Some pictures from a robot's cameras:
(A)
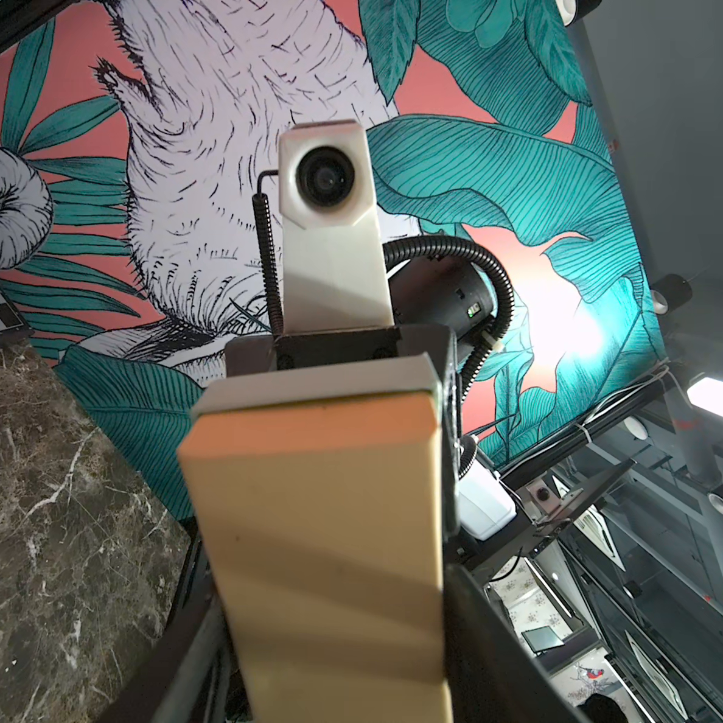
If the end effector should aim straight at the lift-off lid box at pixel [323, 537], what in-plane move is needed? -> left 0.2 centimeters, up 2.5 centimeters
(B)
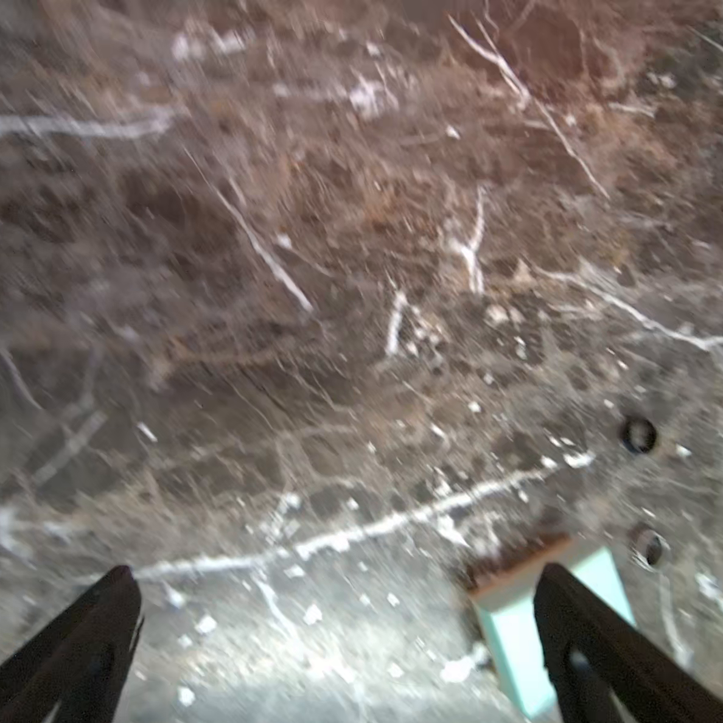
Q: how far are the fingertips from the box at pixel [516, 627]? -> 18.9 centimeters
